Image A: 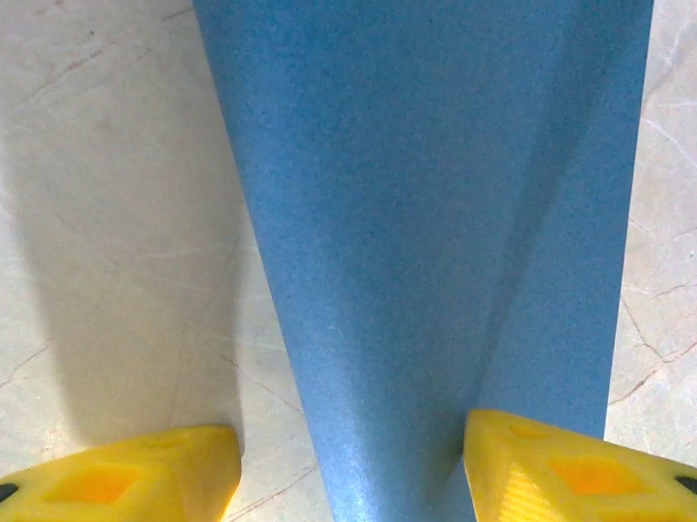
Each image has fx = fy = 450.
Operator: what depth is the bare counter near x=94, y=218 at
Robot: 6.4 cm
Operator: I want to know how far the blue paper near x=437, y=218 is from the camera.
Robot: 8.3 cm
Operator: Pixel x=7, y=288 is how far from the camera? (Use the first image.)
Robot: 6.4 cm
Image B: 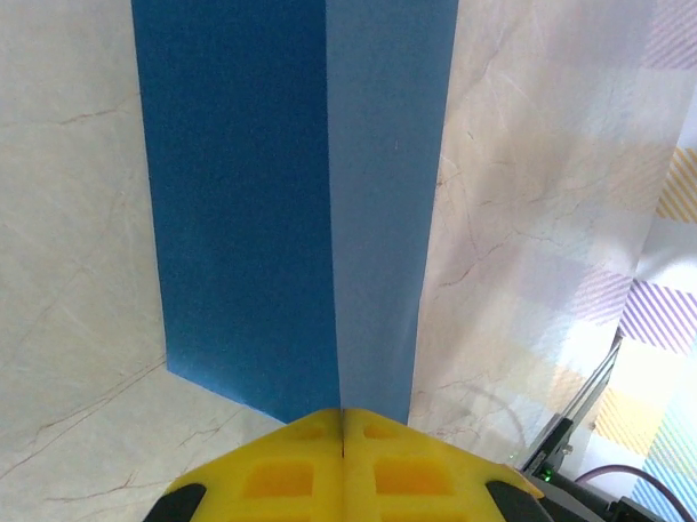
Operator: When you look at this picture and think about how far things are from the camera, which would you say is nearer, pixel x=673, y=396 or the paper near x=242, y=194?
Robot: the paper near x=242, y=194
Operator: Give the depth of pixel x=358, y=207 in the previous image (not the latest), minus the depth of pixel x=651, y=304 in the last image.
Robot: -54.1 cm
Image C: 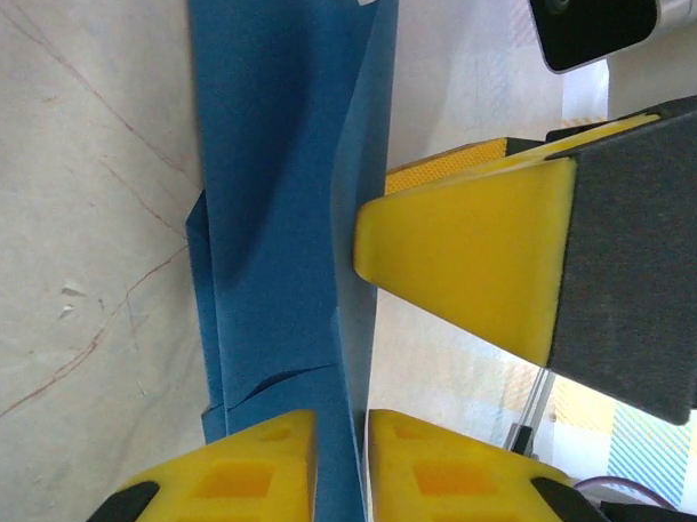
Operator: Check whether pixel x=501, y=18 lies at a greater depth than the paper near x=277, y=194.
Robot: yes
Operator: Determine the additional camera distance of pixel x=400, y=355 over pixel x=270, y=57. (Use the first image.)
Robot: 2.5 cm
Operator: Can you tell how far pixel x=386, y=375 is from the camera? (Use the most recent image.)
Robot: 17.6 cm
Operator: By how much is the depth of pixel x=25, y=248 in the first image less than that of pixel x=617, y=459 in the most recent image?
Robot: 58.0 cm
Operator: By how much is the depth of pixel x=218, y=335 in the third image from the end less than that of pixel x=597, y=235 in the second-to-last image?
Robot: 28.0 cm
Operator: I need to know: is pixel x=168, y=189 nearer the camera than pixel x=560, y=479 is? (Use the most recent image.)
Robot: no
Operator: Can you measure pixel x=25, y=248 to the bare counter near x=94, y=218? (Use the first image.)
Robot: 1.0 cm
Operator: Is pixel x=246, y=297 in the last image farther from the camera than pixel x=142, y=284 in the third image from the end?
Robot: yes
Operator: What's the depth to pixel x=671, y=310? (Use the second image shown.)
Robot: 60.2 cm
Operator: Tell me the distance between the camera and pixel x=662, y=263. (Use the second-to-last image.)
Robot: 59.7 cm
